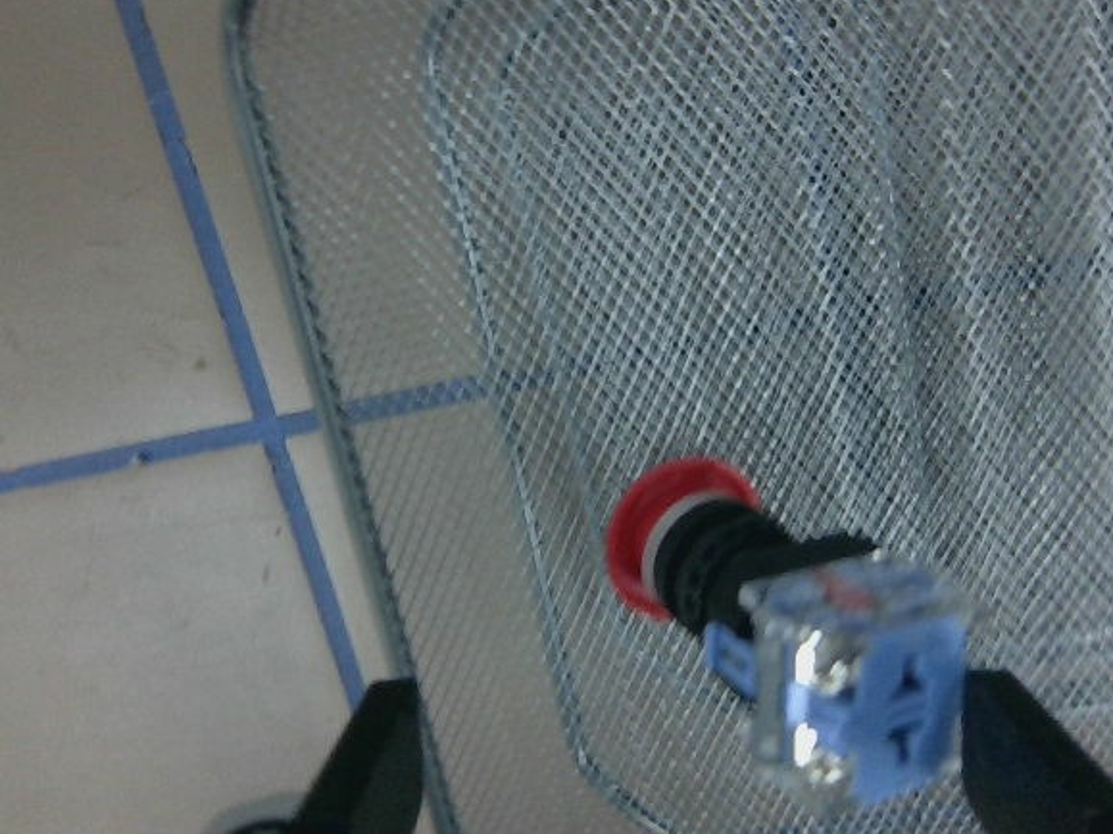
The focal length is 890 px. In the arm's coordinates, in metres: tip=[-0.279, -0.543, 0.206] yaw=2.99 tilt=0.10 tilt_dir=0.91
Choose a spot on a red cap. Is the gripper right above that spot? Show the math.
Red cap: pixel (677, 479)
Going straight down, the gripper lands at: (677, 494)
Offset right in the image ≈ 0.001 m
Offset up in the image ≈ 0.002 m
Image right, in the arm's axes = (cos(yaw), sin(yaw)) = (cos(2.99), sin(2.99)) = (-0.989, 0.151)
Image up, in the arm's axes = (-sin(yaw), cos(yaw)) = (-0.151, -0.989)
Move = offset right · image right + offset up · image up = 0.001 · (-0.989, 0.151) + 0.002 · (-0.151, -0.989) = (-0.001, -0.002) m
Goal = tip + move = (-0.279, -0.543) + (-0.001, -0.002) = (-0.280, -0.545) m
Length of the move = √((-0.001)² + (-0.002)²) = 0.002 m
Lined up (within 0.02 m)? 0.002 < 0.02, so yes
